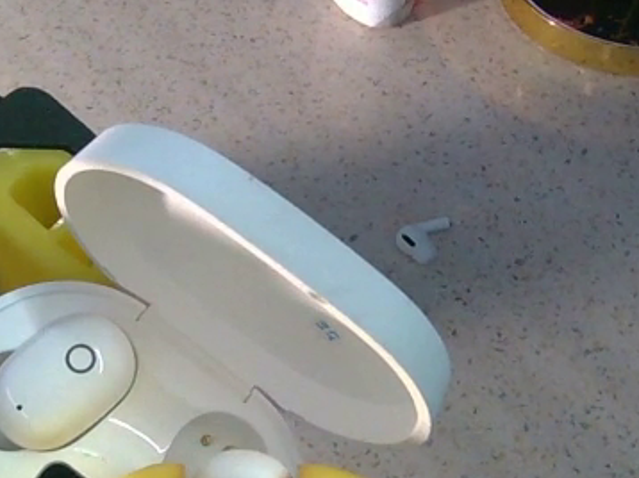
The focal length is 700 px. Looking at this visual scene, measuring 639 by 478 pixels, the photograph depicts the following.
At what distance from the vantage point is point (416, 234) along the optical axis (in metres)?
0.37

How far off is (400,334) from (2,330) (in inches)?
2.24

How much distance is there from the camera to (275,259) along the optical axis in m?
0.08

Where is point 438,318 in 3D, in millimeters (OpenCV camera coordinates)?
(58, 39, 356)

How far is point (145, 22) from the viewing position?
1.526ft

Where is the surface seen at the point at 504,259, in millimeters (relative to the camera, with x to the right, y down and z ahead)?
(94, 11, 374)

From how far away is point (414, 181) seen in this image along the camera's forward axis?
399 millimetres

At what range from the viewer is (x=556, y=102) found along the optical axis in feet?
1.41

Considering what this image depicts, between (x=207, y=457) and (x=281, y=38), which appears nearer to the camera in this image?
(x=207, y=457)

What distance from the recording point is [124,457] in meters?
0.09

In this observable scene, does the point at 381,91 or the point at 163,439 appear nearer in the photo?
the point at 163,439

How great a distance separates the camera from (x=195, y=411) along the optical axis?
0.10 m

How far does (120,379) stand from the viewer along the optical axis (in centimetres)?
9.5

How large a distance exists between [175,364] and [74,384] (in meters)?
0.02

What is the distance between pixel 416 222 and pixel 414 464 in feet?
0.42

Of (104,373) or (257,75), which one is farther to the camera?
(257,75)

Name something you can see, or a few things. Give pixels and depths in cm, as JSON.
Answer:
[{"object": "small stemmed earbud", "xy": [422, 238], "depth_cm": 36.8}]

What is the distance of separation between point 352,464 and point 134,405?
23.7 centimetres
